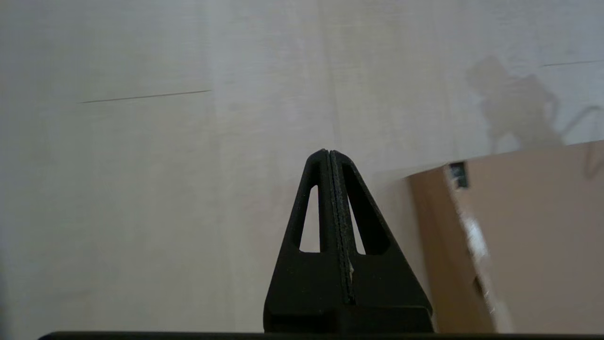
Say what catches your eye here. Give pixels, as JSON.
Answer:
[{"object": "box", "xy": [535, 233]}]

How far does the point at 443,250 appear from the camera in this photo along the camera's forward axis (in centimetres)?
37.0

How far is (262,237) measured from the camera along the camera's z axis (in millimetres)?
376

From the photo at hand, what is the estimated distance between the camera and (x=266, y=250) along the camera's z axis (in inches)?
14.76

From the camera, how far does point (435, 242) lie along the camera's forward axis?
0.38 m

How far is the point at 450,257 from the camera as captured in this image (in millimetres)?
359

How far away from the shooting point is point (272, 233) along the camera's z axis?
37.7 centimetres

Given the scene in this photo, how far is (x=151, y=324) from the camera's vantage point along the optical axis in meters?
0.35
